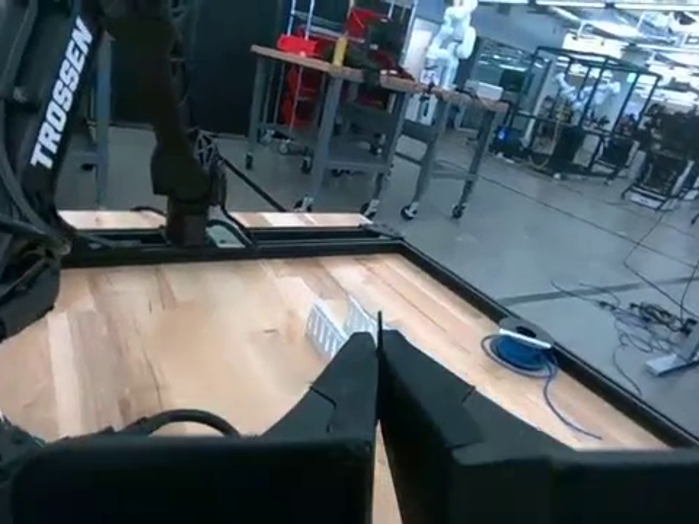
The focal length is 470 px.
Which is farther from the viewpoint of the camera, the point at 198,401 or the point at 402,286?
the point at 402,286

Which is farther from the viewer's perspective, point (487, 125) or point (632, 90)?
point (632, 90)

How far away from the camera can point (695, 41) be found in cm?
454.4

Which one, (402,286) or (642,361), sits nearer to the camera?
(402,286)

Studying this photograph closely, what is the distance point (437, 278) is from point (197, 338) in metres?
0.417

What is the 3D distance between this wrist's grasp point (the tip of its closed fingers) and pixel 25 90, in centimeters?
26.4

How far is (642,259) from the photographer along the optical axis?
3866mm

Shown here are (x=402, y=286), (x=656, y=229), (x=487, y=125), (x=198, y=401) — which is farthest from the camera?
(x=656, y=229)

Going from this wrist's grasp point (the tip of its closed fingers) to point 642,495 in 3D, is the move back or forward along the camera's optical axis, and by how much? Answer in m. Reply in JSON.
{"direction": "back", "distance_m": 0.072}

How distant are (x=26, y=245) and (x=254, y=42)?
4.020 metres

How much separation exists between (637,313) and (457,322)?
2754 millimetres

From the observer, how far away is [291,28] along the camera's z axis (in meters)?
3.877

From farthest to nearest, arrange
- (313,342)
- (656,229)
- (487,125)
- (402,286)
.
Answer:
(656,229), (487,125), (402,286), (313,342)

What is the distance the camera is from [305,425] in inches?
2.44

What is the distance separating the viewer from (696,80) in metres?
4.578

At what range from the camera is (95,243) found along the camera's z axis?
572mm

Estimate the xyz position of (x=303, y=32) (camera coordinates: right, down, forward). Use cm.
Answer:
(-38.5, -190.4, 390.5)

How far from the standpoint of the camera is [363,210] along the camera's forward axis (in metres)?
3.384

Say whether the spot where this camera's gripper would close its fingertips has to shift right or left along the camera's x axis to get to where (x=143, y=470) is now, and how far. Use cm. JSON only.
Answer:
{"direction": "left", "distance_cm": 2.2}

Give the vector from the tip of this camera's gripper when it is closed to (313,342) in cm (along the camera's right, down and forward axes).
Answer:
(-4.6, 7.1, 41.6)

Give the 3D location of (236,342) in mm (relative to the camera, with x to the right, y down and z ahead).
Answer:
(-120, 86, 496)

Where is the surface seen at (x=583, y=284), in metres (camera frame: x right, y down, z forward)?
(1.505, 0.147, 3.105)

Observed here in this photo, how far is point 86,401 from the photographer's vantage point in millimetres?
375

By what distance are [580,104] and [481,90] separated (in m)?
2.096

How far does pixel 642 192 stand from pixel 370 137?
9.991 ft

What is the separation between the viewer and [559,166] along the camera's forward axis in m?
5.166
